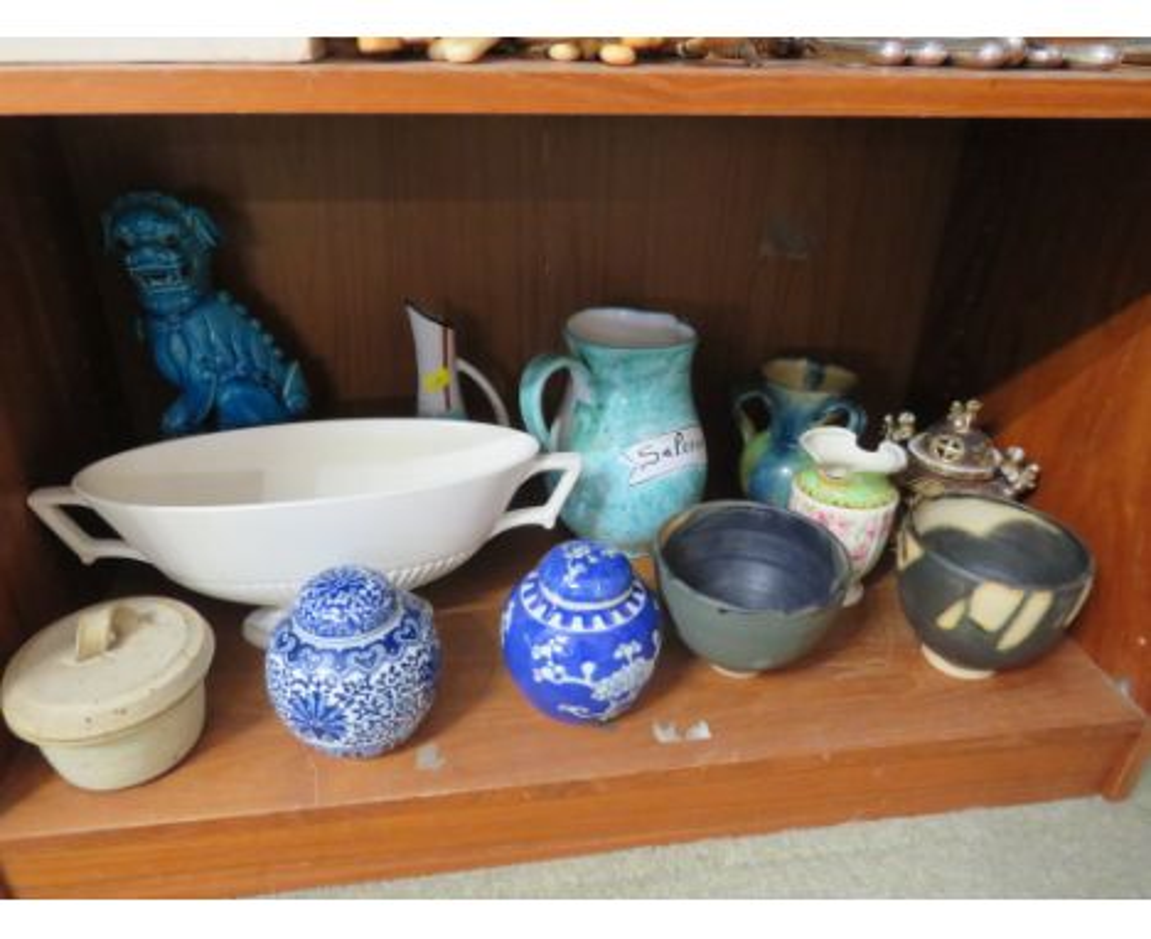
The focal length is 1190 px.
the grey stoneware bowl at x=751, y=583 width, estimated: 128 mm.
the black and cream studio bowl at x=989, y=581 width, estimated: 120 mm.
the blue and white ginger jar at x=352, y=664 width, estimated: 97 mm.
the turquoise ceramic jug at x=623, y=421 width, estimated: 117 mm.
